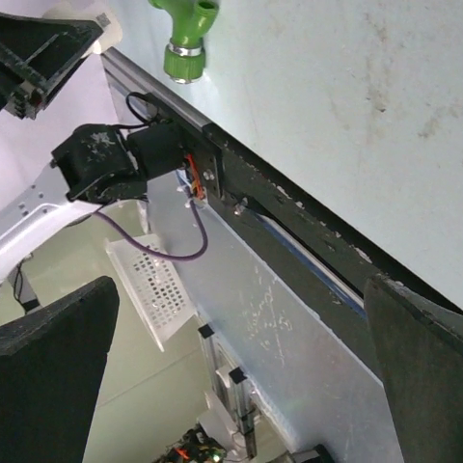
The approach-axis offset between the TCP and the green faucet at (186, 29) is 28.9 centimeters.
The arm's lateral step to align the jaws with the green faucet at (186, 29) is 4.8 centimeters to the left.
